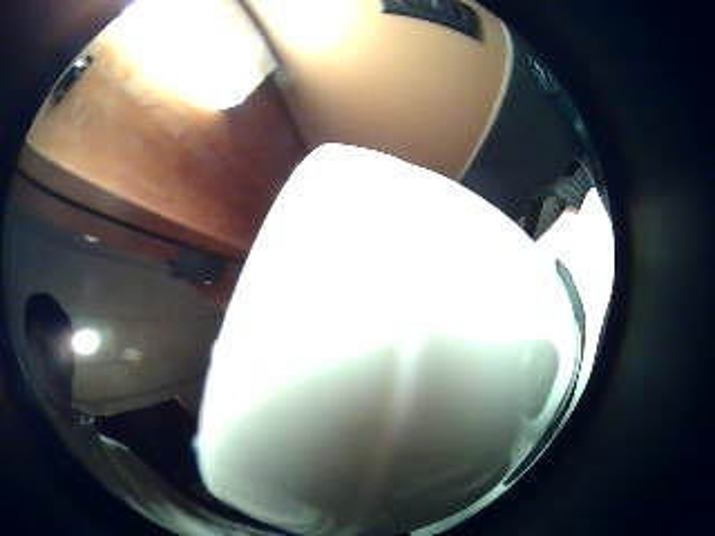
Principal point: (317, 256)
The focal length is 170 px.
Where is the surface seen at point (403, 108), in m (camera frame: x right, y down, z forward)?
(0.127, -0.221, 0.188)

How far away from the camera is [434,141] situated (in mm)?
214

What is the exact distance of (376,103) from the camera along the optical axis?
0.20 meters

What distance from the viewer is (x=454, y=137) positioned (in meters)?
0.19

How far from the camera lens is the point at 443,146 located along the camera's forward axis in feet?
0.70

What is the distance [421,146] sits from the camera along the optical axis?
0.24 meters

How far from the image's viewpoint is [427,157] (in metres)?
0.25

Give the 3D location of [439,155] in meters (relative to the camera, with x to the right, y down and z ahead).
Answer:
(0.210, -0.176, 0.232)

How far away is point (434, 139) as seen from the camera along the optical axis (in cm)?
21.0

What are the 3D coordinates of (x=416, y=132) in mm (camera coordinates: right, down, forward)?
(160, -201, 216)

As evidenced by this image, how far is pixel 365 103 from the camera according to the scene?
207mm

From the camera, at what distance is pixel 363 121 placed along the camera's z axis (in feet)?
0.79
